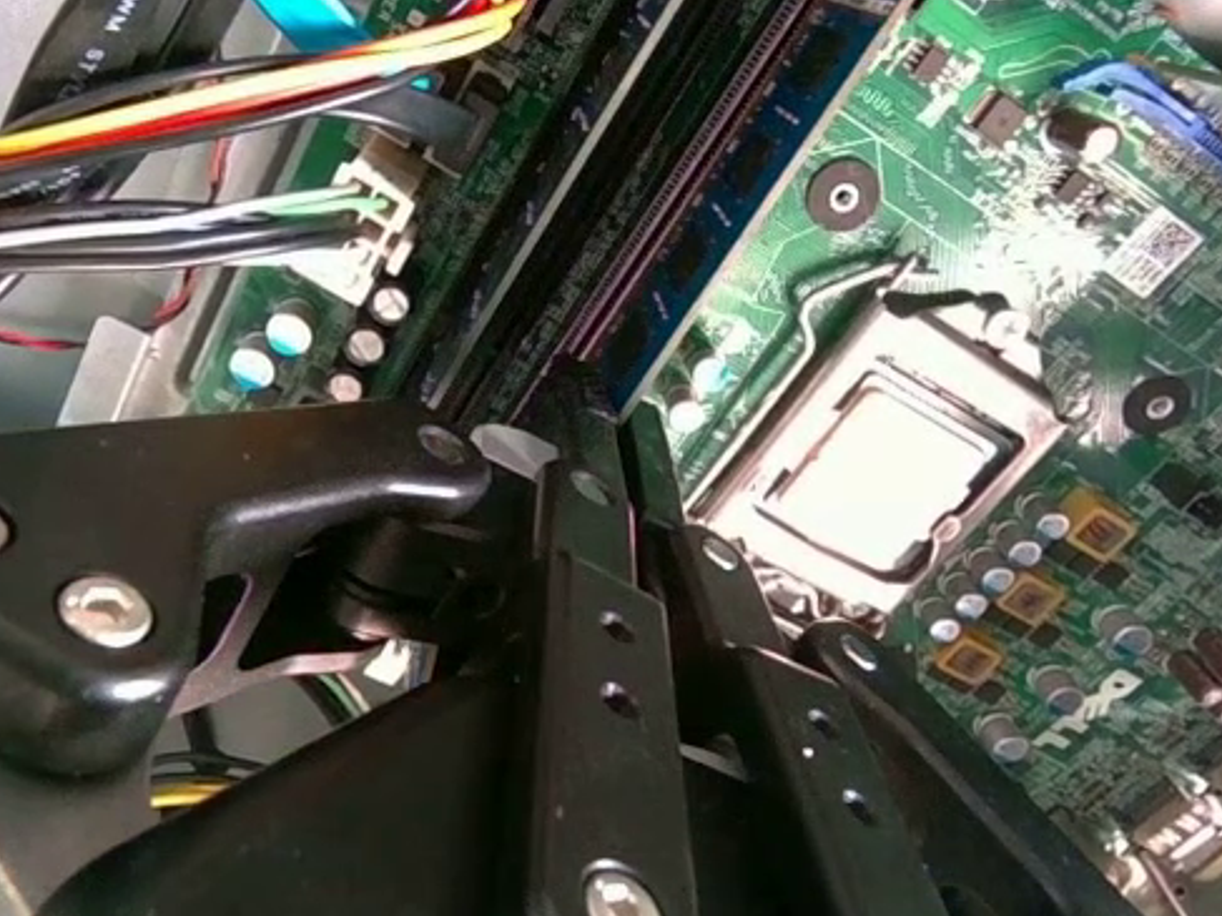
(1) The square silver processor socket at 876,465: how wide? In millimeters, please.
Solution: 55
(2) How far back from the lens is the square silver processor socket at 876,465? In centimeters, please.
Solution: 18.3
